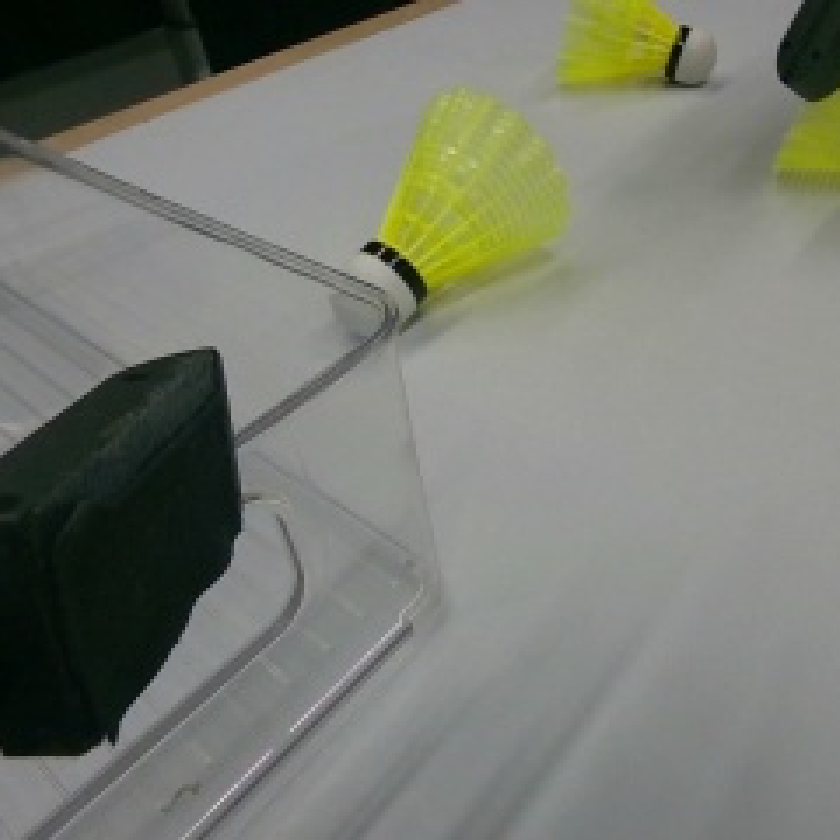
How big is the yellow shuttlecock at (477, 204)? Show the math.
Actual size ≈ 6.7 cm
Edges: (433, 296), (521, 116)
Size in pixels = sqrt((521 - 433)^2 + (296 - 116)^2) = 200 px
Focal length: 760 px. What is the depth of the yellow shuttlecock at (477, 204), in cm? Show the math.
Depth = focal length * actual size / size in pixels = 760 * 6.7 / 200 = 25.5 cm
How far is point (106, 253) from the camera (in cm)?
19.5
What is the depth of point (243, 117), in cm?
42.9
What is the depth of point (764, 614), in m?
0.168
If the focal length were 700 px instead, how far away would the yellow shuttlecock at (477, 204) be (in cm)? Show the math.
Depth = focal length * actual size / size in pixels = 700 * 6.7 / 200 = 23.4 cm
